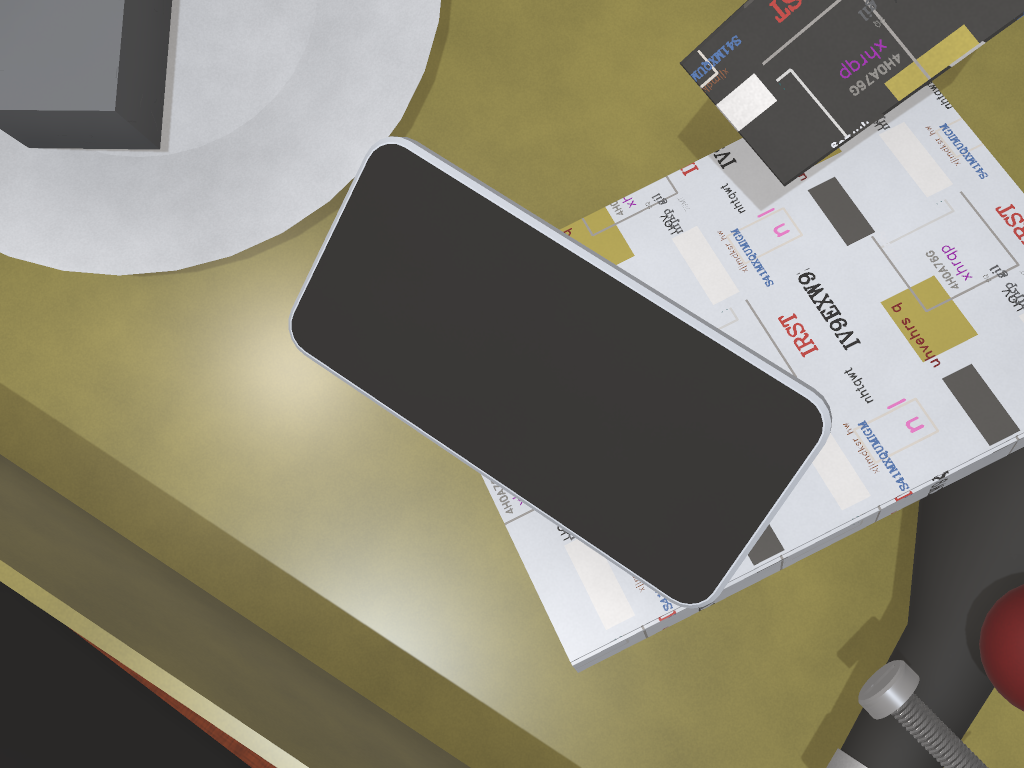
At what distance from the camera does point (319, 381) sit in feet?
1.362

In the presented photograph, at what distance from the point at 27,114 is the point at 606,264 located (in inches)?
8.26

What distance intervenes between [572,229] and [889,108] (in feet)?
0.465

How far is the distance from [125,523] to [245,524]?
4.3cm

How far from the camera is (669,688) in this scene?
1.325ft

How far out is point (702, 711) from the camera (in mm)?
403

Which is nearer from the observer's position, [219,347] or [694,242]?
[694,242]

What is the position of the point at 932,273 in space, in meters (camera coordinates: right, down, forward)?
(0.131, -0.034, 0.353)

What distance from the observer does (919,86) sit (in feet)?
0.825

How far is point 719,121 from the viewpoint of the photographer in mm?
429

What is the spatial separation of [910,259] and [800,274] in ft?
0.112

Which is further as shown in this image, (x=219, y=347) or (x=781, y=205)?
(x=219, y=347)

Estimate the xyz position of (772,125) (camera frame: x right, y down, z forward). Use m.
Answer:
(0.063, -0.063, 0.274)

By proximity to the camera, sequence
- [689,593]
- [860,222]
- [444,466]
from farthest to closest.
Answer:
1. [444,466]
2. [860,222]
3. [689,593]

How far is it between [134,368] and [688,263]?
0.669ft

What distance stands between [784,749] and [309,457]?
199 mm

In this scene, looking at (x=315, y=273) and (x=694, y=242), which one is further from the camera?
(x=694, y=242)

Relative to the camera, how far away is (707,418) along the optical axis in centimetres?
30.8

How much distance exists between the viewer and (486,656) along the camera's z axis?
404 millimetres

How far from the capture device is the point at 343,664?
403 mm

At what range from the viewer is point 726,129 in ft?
1.406

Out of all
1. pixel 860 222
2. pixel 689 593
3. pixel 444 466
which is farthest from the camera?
pixel 444 466

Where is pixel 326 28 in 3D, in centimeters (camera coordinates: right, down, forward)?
(-7.0, -13.3, 42.5)
